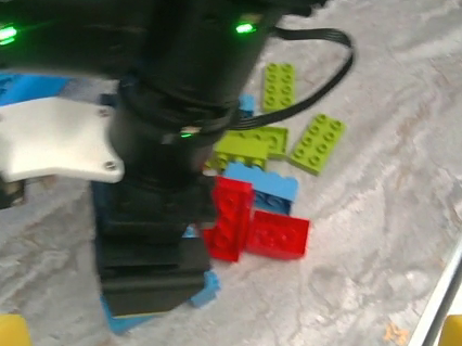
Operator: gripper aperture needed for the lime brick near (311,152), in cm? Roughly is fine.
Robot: 3
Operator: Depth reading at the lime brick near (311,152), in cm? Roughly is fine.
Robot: 40
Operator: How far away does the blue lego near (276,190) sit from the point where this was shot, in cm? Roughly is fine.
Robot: 36
